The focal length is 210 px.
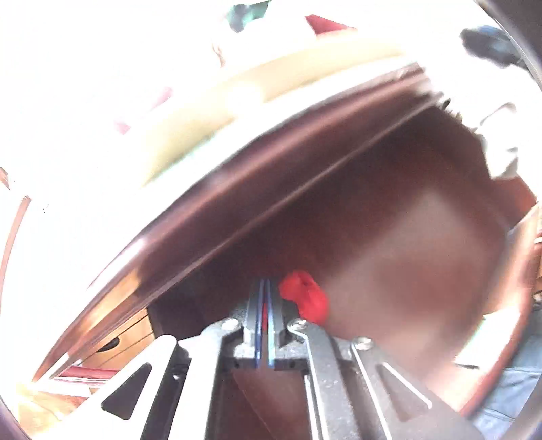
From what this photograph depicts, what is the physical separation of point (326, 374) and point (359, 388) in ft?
0.049

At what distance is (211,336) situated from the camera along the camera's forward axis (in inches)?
2.76

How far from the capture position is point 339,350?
6.5cm

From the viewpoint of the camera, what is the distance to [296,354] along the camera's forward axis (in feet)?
0.210

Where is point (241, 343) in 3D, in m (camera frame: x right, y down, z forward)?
(-0.009, 0.043, 0.071)

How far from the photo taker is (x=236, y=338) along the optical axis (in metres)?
0.074

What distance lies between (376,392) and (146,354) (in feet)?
0.255

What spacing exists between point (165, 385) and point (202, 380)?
0.58 inches

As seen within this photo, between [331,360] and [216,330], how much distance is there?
4.4 centimetres

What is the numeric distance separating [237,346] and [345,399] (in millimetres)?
44

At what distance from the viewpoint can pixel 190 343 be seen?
0.071 metres

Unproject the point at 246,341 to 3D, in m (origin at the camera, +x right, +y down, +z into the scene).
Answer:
(-0.007, 0.042, 0.072)

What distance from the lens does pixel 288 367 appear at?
62 mm

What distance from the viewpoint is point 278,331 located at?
76 mm

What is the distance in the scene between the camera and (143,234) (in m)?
0.077

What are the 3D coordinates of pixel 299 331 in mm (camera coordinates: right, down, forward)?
(13, 39, 75)

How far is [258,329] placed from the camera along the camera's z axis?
79 millimetres

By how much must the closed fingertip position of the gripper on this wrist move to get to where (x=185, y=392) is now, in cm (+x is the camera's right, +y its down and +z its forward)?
(-2.2, 1.0, -8.9)
